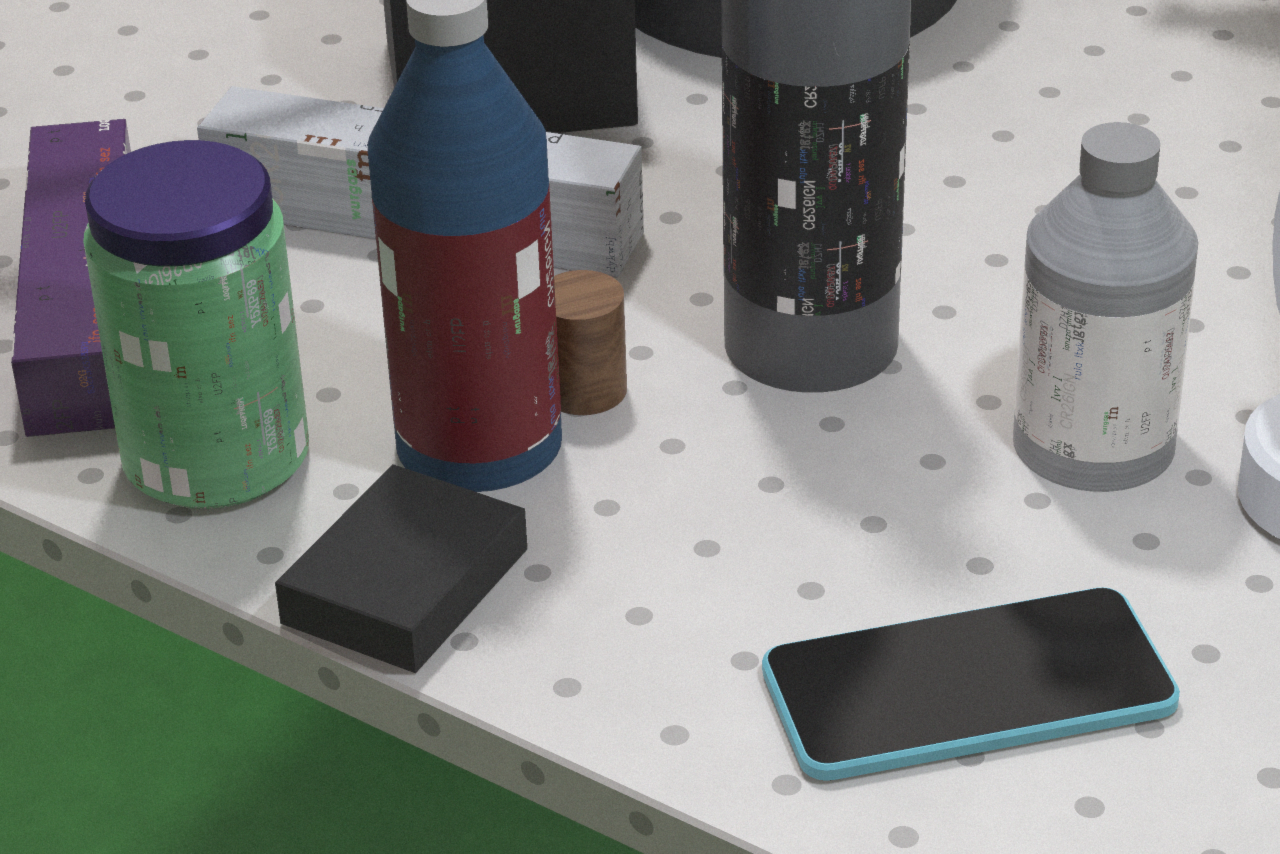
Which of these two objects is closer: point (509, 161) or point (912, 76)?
point (509, 161)

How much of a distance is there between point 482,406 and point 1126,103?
42.4cm

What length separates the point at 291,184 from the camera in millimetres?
1311

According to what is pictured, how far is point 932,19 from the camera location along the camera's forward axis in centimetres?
146.0

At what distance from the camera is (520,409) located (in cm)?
114.7

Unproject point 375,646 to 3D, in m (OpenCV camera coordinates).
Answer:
(-0.100, 0.083, 1.080)

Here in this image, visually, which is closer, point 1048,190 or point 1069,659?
point 1069,659

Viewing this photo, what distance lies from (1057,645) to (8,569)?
1570 millimetres

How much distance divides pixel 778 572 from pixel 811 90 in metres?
0.190

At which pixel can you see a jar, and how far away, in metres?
[196,323], 1.098 metres

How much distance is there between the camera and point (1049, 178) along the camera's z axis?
1.344 m

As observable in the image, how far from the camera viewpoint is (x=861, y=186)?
115.6cm

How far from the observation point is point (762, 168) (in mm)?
1154

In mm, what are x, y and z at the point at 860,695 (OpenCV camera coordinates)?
(81, 99, 1050)

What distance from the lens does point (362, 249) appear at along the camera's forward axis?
1.310 metres

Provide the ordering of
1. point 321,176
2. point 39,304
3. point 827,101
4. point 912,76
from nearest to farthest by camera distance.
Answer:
point 827,101 < point 39,304 < point 321,176 < point 912,76

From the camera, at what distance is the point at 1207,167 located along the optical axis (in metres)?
1.348

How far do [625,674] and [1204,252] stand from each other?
38.1cm
